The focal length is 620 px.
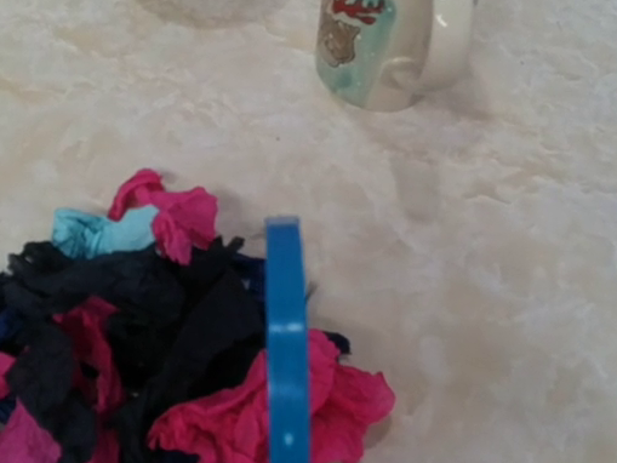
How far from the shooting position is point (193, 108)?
351mm

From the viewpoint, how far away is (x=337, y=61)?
0.343 meters

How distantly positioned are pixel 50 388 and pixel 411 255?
7.61 inches

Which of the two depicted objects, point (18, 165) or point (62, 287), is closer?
point (62, 287)

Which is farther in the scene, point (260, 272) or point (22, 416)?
point (260, 272)

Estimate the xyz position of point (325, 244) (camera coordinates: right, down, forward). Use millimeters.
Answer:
(9, 7, 323)

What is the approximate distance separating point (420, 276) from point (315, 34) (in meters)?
0.175

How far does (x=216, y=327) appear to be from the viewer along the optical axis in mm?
239

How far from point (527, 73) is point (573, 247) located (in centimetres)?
13.1

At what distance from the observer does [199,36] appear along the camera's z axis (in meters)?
0.377

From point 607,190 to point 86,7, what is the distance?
354mm

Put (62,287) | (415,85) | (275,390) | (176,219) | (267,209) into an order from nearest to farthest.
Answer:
(275,390), (62,287), (176,219), (415,85), (267,209)

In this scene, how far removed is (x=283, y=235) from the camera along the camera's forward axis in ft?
0.434

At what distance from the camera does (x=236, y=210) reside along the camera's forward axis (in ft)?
1.067

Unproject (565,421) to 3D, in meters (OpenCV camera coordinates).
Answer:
(0.132, 0.096, 0.296)

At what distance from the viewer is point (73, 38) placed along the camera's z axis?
1.196 ft

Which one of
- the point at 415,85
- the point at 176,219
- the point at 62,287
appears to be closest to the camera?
the point at 62,287

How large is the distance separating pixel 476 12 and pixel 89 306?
337 mm

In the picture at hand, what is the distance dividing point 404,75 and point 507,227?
0.108 meters

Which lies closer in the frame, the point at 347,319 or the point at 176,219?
the point at 176,219

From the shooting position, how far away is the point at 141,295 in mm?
224

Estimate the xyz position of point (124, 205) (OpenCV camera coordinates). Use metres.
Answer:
(-0.092, -0.013, 0.299)

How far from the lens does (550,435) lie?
29.2cm
